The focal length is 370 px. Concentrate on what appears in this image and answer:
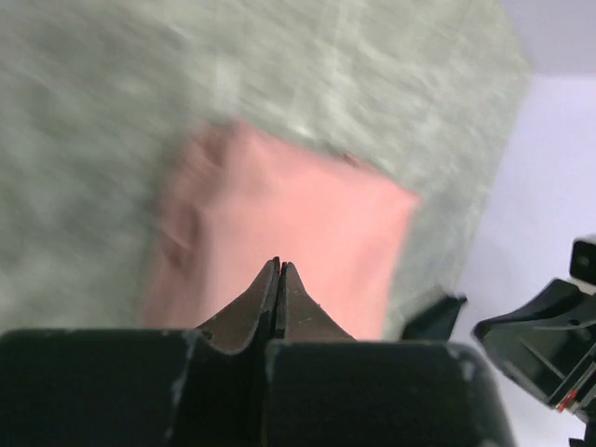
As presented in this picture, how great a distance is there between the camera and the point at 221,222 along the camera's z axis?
182 mm

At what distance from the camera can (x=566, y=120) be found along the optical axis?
2.057 ft

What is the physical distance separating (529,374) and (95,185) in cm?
33.3

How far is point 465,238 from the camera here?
65.4cm

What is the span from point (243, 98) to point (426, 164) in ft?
0.913

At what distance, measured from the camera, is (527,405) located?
0.689 meters

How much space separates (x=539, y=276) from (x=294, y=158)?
649 millimetres

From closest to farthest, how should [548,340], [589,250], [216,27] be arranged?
[216,27] → [548,340] → [589,250]

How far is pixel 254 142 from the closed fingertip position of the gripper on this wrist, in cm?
7.3

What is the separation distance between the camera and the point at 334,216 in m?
0.255

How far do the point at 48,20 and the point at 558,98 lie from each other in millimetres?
760

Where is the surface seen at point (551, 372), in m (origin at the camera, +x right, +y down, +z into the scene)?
(0.205, 0.117, 0.289)

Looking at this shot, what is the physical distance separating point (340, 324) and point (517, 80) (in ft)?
1.715

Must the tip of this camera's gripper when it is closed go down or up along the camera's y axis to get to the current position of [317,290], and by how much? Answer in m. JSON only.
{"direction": "down", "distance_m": 0.029}

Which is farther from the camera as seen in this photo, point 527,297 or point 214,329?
point 527,297

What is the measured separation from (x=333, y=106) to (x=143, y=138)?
0.462 ft

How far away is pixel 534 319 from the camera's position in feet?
0.948

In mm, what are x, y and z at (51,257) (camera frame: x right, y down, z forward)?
(-103, 13, 152)

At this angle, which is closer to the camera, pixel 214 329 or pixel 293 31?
pixel 214 329

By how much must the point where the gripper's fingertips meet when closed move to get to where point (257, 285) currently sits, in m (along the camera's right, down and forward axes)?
(-0.006, 0.001, -0.035)

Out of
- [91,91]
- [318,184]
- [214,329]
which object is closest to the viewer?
[214,329]

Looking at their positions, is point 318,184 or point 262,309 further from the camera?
point 318,184

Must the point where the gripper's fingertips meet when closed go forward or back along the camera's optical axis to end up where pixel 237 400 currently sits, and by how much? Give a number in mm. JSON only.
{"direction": "back", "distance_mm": 95}

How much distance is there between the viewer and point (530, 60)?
589 mm

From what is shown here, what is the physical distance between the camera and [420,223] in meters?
0.460

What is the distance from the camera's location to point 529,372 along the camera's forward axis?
28.9 cm

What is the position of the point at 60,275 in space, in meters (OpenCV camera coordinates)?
(-0.103, 0.021, 0.157)
